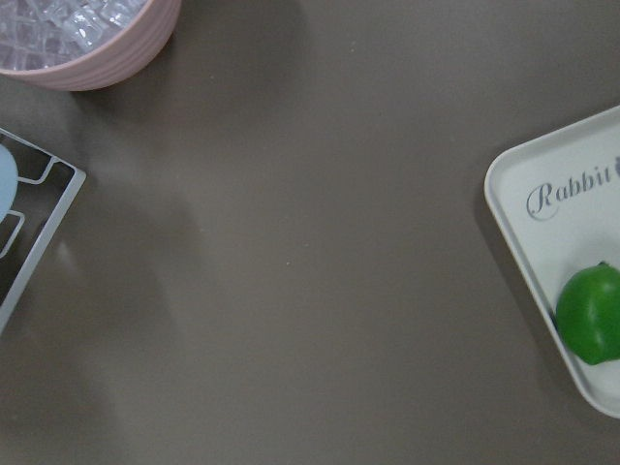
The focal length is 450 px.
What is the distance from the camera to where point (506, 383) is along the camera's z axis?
345mm

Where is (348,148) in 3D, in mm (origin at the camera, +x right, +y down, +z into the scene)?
(32, -73, 381)

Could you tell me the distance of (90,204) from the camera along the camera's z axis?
39.2 centimetres

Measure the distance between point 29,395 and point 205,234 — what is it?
0.20m

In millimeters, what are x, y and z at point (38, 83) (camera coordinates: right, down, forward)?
(-202, -113, 334)

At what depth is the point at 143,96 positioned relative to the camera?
40.2 centimetres

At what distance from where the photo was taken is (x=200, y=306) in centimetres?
37.3

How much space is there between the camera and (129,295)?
379 mm

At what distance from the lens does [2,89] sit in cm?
41.4

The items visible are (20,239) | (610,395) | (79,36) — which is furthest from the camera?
(20,239)

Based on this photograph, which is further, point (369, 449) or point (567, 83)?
point (567, 83)

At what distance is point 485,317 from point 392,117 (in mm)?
179

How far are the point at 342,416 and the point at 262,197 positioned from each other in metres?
0.19

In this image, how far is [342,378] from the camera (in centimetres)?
35.6

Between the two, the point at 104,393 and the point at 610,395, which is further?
the point at 104,393

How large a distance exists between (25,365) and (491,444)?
1.254 ft

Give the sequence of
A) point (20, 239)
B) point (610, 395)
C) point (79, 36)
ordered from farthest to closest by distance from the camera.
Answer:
point (20, 239), point (79, 36), point (610, 395)

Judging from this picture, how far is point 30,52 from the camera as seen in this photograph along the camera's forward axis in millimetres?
354

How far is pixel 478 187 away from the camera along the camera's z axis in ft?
1.21

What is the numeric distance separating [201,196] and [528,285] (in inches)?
10.69

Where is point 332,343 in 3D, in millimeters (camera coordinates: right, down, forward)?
(18, 86, 360)

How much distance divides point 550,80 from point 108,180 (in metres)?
0.39
